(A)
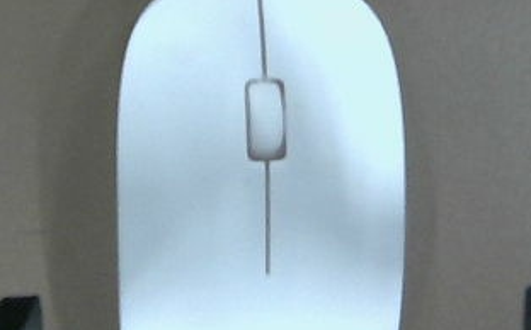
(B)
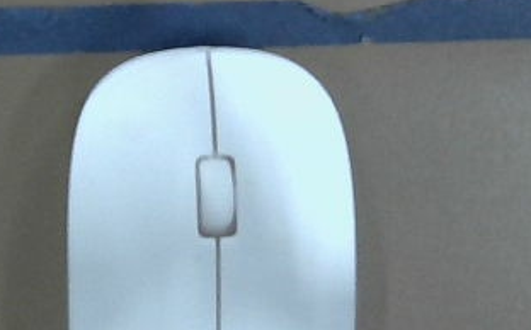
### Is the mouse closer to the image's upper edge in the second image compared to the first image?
no

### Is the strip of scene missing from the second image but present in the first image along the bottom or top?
bottom

